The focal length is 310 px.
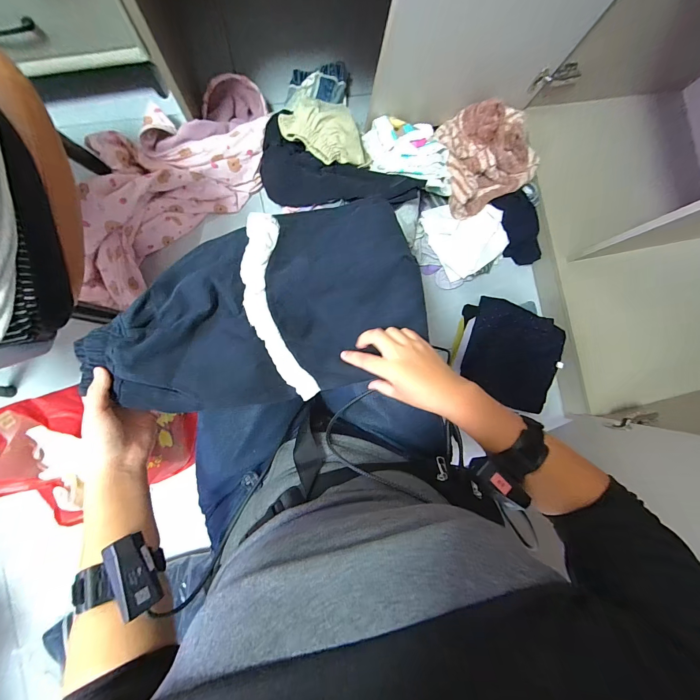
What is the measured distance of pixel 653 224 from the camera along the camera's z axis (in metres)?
0.739

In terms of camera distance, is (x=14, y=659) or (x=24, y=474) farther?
(x=14, y=659)

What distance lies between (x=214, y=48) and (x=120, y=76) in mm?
298

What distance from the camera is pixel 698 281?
43.33 inches

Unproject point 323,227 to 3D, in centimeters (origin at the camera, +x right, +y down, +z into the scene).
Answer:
(-3.6, -16.5, 42.1)

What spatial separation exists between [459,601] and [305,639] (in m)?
0.095

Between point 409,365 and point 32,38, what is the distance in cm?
105.6

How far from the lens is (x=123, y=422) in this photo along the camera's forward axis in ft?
1.249

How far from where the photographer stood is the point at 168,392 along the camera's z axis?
15.14 inches

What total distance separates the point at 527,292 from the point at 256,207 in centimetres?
86.8

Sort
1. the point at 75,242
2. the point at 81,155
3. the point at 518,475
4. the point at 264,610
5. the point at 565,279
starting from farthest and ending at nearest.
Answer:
1. the point at 565,279
2. the point at 81,155
3. the point at 75,242
4. the point at 518,475
5. the point at 264,610

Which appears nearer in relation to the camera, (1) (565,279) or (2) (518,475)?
(2) (518,475)

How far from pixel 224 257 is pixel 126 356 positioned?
16.4cm

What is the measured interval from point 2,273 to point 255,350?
0.864 feet

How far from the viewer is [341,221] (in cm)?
42.8

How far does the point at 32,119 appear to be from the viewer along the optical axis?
1.377 feet

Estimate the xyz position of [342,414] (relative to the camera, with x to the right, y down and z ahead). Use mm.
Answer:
(-12, 99, 483)

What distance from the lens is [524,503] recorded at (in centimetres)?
35.4

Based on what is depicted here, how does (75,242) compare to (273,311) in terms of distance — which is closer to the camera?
(273,311)

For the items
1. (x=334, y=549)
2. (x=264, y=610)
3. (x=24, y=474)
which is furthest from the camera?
(x=24, y=474)

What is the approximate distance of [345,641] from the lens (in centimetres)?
18.0

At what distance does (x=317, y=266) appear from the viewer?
0.396 meters

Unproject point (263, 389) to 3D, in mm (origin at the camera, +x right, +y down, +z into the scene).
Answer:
(-114, 52, 415)
